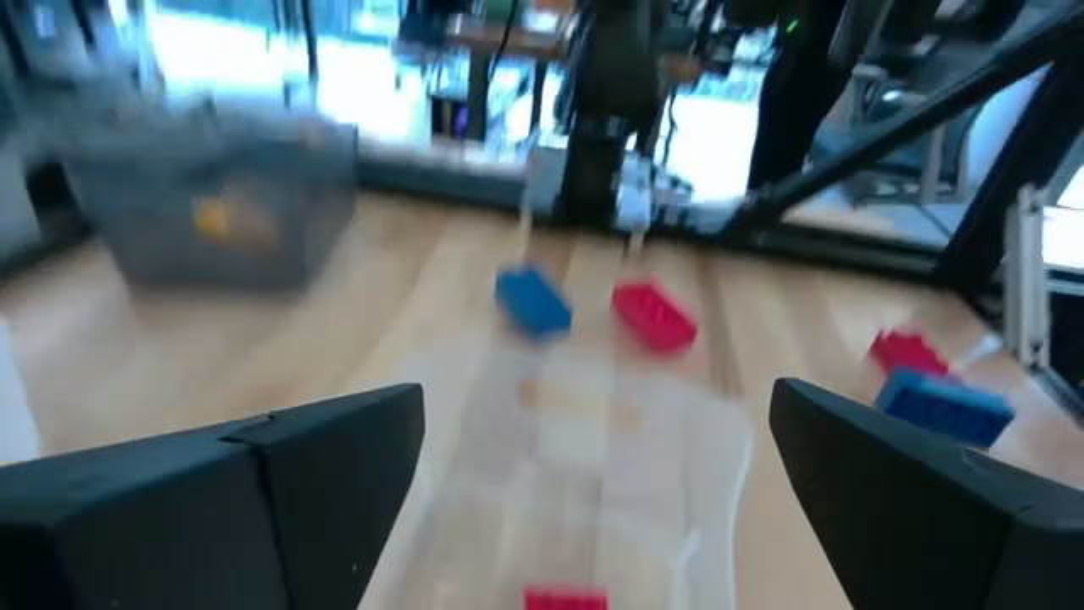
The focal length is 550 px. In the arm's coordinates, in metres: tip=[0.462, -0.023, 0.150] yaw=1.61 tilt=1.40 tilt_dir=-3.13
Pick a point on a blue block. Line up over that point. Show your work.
Blue block: at (945, 407)
Where the gripper would land: below the image
Gap right in the image ≈ 0.252 m
Gap up in the image ≈ 0.176 m
Image right, in the arm's axes = (cos(yaw), sin(yaw)) = (cos(1.61), sin(1.61)) = (-0.039, 0.999)
Image up, in the arm's axes = (-sin(yaw), cos(yaw)) = (-0.999, -0.039)
Move = gap right * image right + gap up * image up = 0.252 * (-0.039, 0.999) + 0.176 * (-0.999, -0.039) = (-0.186, 0.245) m
Goal = tip + move = (0.462, -0.023) + (-0.186, 0.245) = (0.276, 0.222) m
Distance to move = sqrt((-0.186)^2 + 0.245^2) = 0.308 m
Lined up already (within 0.02 m)? 0.308 >= 0.02, so no
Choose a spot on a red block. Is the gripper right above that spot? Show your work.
Red block: at (656, 321)
Where the gripper would land: below the image
Gap right in the image ≈ 0.083 m
Gap up in the image ≈ 0.255 m
Image right, in the arm's axes = (cos(yaw), sin(yaw)) = (cos(1.61), sin(1.61)) = (-0.039, 0.999)
Image up, in the arm's axes = (-sin(yaw), cos(yaw)) = (-0.999, -0.039)
Move = gap right * image right + gap up * image up = 0.083 * (-0.039, 0.999) + 0.255 * (-0.999, -0.039) = (-0.258, 0.073) m
Goal = tip + move = (0.462, -0.023) + (-0.258, 0.073) = (0.204, 0.050) m
Distance to move = sqrt((-0.258)^2 + 0.073^2) = 0.268 m
Lined up (within 0.02 m)? 0.268 >= 0.02, so no
